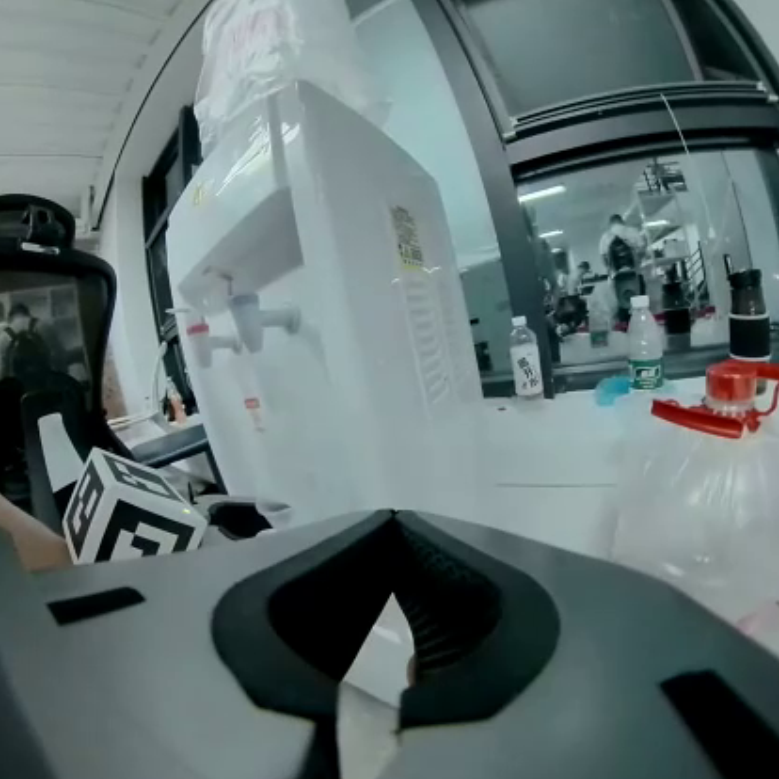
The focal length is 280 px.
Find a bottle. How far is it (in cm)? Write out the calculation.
Location: (524, 347)
Endpoints: (520, 316), (529, 398)
Size in the image = sqrt((529 - 520)^2 + (398 - 316)^2) = 82 px
True size: about 18.6 cm
Depth = focal length * true size / size in the image = 280 * 18.6 / 82 = 63.5 cm
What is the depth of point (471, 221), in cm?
76.1
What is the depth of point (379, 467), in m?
0.205
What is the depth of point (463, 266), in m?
0.815
